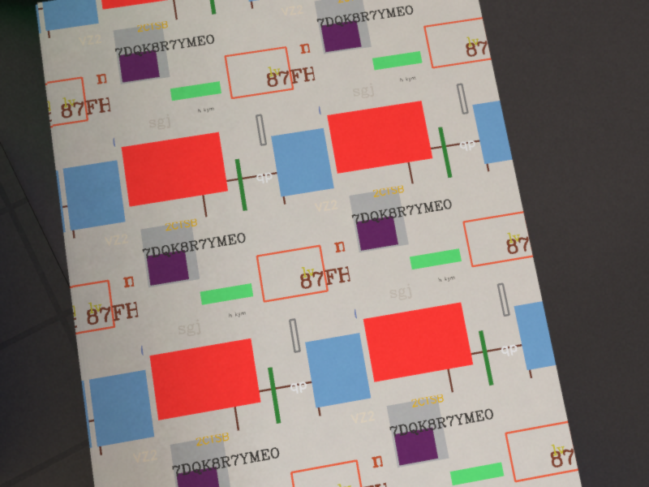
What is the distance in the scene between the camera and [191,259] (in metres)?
0.22

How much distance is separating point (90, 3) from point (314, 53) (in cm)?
7.6

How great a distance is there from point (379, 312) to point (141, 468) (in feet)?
0.29

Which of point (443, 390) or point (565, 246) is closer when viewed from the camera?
point (443, 390)

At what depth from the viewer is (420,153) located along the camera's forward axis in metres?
0.23

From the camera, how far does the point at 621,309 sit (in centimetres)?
23.7

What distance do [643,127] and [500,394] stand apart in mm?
111

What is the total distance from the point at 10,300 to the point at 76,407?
42 mm

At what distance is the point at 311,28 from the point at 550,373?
0.449ft

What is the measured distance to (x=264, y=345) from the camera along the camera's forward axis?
0.22 meters

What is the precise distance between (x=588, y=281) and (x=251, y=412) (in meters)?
0.12

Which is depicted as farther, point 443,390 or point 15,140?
point 15,140

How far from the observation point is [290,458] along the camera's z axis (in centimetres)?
21.1

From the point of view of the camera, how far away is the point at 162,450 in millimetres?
210

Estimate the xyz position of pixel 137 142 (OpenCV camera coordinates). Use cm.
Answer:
(-6.1, -3.3, 22.3)

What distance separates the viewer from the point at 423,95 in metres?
0.23

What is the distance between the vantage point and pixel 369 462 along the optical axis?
212 millimetres

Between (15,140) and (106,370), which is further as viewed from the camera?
(15,140)

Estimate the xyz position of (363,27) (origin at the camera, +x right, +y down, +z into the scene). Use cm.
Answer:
(1.3, -7.3, 23.1)

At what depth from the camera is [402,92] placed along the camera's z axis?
22.9 centimetres

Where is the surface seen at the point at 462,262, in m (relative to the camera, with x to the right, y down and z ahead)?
(0.044, 0.006, 0.221)
